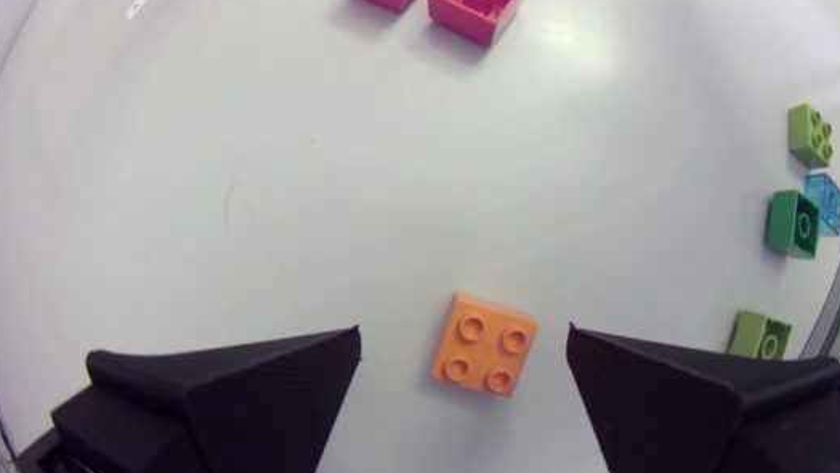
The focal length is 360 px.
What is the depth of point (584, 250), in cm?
14.8
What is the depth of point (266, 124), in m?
0.139
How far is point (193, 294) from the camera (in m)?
0.138
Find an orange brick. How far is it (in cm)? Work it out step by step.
Location: (486, 345)
Edges: (440, 333), (524, 360)
Span in the image = √((524 - 440)² + (360 - 333)²) = 88 px
Actual span ≈ 3.2 cm
Distance = focal length · actual span / span in the image = 360 · 3.2 / 88 = 13.1 cm
